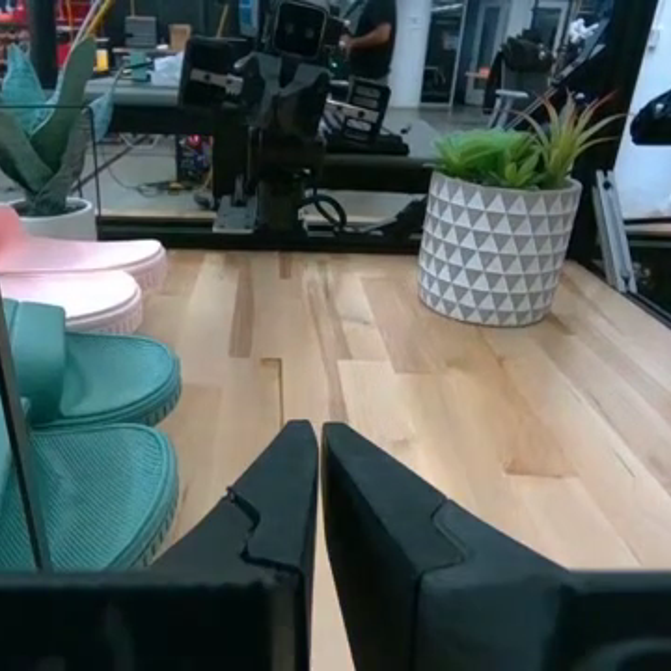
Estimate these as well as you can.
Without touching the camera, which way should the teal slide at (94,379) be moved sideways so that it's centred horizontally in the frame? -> Right.
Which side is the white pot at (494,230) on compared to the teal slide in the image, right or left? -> Right.
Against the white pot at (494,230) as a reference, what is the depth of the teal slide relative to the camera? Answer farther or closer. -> Closer.
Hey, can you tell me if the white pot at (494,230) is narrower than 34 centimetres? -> Yes.
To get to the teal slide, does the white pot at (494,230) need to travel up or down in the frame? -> Down.
